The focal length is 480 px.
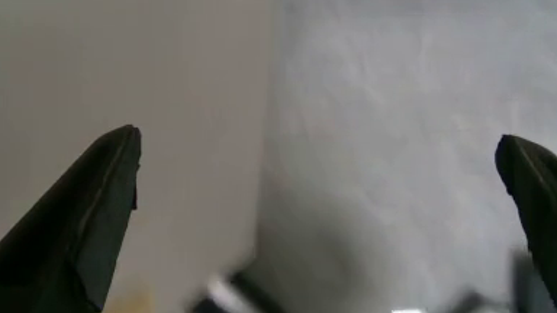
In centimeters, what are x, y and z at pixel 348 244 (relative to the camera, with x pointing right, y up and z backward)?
(10.9, -13.7, -73.2)

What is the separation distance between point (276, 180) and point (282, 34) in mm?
234

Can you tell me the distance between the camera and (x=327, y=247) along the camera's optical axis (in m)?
0.735

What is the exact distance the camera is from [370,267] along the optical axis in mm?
726

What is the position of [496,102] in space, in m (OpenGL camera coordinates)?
(0.340, 0.085, -0.729)

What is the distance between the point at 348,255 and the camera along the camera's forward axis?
731mm

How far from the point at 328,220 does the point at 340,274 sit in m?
0.085

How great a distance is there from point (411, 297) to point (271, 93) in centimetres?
38.4

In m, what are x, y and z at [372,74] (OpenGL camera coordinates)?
(0.147, 0.130, -0.745)

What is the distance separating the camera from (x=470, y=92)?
2.406ft

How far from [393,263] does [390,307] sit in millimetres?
69

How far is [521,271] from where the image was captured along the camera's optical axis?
2.259 ft

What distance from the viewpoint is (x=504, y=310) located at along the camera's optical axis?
698mm

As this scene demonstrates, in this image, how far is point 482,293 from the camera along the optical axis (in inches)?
27.72

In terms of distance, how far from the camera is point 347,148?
0.740m

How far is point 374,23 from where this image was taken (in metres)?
0.747

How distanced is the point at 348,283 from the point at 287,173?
196 millimetres

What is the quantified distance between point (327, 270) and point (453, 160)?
26.0cm
